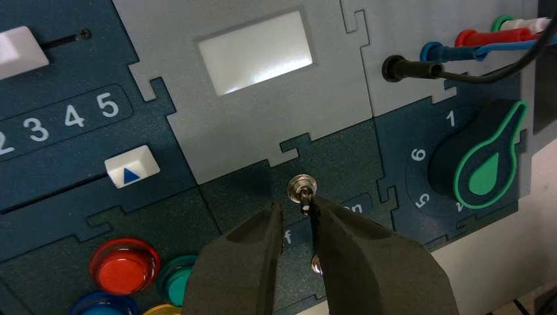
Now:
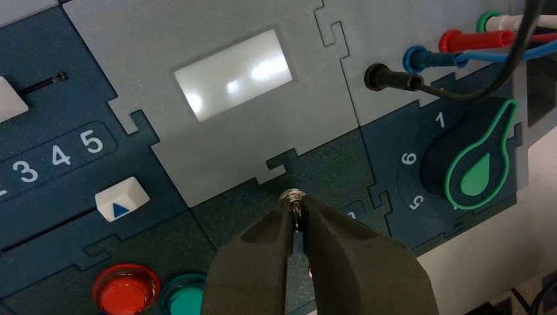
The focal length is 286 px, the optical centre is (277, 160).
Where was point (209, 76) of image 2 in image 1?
[232, 51]
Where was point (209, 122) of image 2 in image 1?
[227, 97]
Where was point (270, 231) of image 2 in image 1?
on the gripper
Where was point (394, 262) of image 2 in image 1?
on the gripper
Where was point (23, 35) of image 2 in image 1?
out of view
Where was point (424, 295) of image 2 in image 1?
on the gripper
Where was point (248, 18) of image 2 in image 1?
out of view
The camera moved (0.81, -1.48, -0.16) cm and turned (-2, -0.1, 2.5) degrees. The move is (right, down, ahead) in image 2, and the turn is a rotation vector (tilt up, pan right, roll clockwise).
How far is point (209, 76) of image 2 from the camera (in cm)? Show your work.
Match in image 1: (232, 51)
Lens distortion: small
Corrected for the turn = (232, 51) rotated by (2, 0.1, -2.5) degrees = (227, 42)
Disparity in y = 42 − 76 = -34 px
Pixels from centre = 42 − 160 = -118 px
Depth = (focal length × move down − pixels from centre × move ahead) ÷ disparity = (286 × (-1.48) − (-118) × (-0.16)) ÷ (-34) = (-423.28 − 18.88) ÷ (-34) = -442.16 ÷ (-34) = 13.0 cm
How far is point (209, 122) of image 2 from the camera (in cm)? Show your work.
Match in image 1: (227, 97)
Lens distortion: small
Corrected for the turn = (227, 97) rotated by (2, 0.1, -2.5) degrees = (224, 89)
Disparity in y = 89 − 122 = -33 px
Pixels from centre = 89 − 160 = -71 px
Depth = (focal length × move down − pixels from centre × move ahead) ÷ disparity = (286 × (-1.48) − (-71) × (-0.16)) ÷ (-33) = (-423.28 − 11.36) ÷ (-33) = -434.64 ÷ (-33) = 13.2 cm
